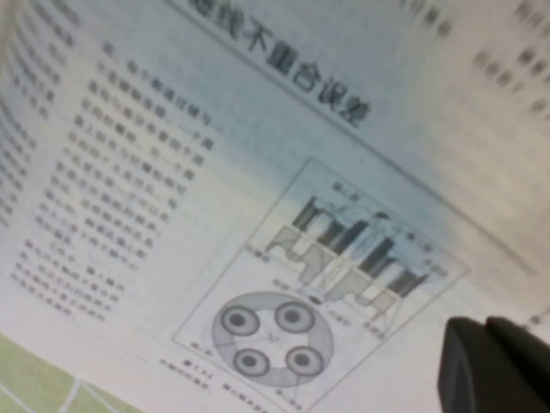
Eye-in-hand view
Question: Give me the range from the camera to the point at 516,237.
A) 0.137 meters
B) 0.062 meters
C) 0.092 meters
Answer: A

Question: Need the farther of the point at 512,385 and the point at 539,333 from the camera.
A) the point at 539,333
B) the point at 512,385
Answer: A

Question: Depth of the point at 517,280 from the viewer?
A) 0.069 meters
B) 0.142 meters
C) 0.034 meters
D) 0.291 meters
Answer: B

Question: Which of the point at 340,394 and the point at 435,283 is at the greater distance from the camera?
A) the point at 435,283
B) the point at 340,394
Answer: B

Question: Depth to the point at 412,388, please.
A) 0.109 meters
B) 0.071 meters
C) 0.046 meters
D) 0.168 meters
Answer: D

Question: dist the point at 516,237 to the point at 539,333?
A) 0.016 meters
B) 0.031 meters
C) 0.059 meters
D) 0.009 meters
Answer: B

